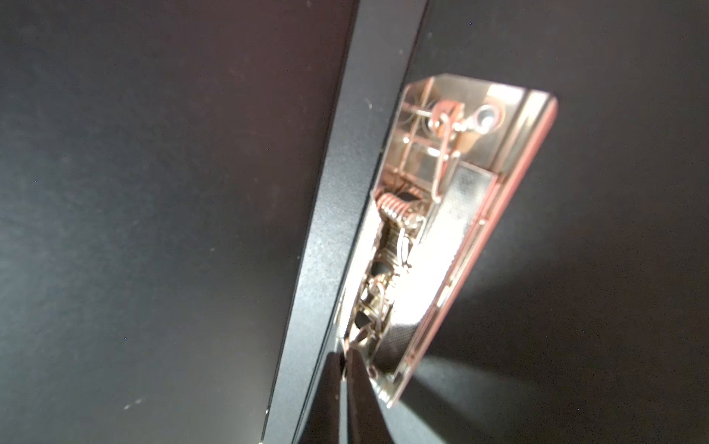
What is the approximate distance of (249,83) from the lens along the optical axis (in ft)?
0.206

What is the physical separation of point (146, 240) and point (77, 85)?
0.037 m

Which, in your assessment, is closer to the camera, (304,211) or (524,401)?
(524,401)

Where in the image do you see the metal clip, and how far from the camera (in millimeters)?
(443, 230), 74 millimeters

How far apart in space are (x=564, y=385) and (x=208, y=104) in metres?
0.108

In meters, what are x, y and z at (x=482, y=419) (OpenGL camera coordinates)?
(0.038, -0.054, -0.076)

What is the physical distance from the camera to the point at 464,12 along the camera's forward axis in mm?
62

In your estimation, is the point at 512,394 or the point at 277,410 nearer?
the point at 512,394

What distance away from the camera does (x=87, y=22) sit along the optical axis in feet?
0.148

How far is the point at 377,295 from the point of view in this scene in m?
0.090

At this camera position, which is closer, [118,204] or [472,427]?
[118,204]

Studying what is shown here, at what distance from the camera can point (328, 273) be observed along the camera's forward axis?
0.101 meters

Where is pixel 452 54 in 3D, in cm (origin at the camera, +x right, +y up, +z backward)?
(2.5, 3.9, -6.4)

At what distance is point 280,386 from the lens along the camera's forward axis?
0.134 metres

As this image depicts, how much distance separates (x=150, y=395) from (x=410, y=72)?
0.145 metres

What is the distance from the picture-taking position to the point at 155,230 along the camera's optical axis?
68 mm

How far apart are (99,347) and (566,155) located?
13.7cm

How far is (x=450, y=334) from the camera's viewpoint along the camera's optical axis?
7.7 centimetres
